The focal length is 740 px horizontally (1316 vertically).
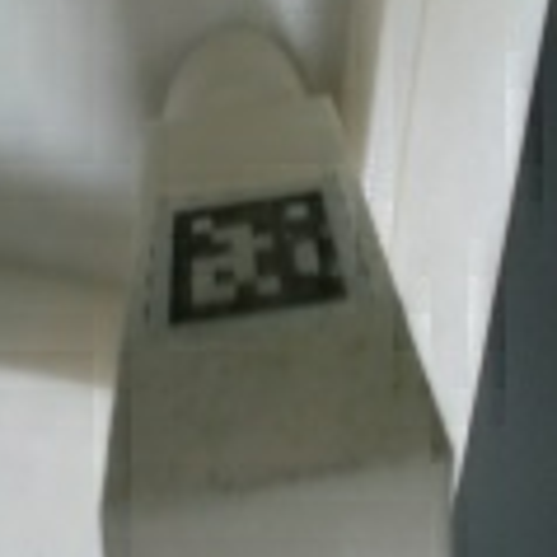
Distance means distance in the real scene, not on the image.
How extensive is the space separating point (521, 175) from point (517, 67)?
39mm

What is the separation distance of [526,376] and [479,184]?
5.4cm

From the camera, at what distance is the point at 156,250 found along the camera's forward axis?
9.5 centimetres

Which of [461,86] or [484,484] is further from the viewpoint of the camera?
[484,484]

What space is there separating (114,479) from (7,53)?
0.090 meters

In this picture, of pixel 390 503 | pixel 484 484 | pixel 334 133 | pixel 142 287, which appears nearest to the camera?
pixel 390 503

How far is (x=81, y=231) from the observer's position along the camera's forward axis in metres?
0.150

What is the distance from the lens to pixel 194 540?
0.218 ft

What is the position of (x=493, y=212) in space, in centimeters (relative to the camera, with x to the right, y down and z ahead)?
(3.8, -0.7, 13.0)

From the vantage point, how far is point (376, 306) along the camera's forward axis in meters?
0.083

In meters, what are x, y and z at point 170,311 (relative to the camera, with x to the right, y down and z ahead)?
(-0.012, 0.002, 0.085)

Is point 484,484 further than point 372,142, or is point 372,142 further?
point 484,484

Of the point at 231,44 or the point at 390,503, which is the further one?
the point at 231,44

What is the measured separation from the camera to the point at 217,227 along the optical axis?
9.8 cm

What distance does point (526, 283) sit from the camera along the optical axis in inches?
6.58

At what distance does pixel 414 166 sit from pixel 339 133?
0.018m

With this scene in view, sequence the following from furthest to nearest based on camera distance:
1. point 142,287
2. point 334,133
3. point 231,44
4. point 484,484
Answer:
point 484,484 → point 231,44 → point 334,133 → point 142,287

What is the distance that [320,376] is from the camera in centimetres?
7.5

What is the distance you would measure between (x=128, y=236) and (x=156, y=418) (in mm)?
82

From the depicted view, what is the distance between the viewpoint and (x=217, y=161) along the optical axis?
0.366 feet

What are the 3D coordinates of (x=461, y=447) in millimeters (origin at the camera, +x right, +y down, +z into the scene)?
(35, 18, 141)

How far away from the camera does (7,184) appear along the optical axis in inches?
5.77

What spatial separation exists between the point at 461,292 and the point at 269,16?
4.8 centimetres
